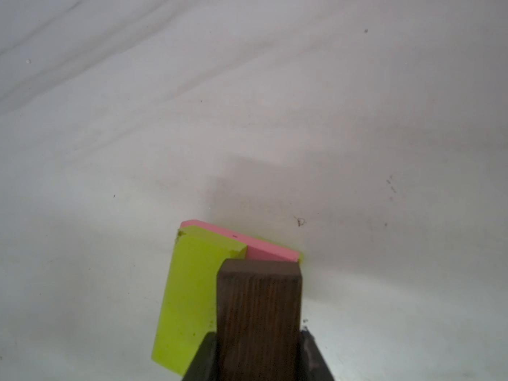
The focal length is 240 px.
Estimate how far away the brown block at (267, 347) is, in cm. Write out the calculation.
Real size ~ 2.7 cm
Edge pixels: (218, 345), (296, 349)
Size in the image = sqrt((296 - 218)**2 + (349 - 345)**2) = 78 px
Depth = focal length * real size / size in the image = 240 * 2.7 / 78 = 8.3 cm
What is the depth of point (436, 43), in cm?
11.6
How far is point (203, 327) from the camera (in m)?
0.106
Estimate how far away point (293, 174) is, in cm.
13.6
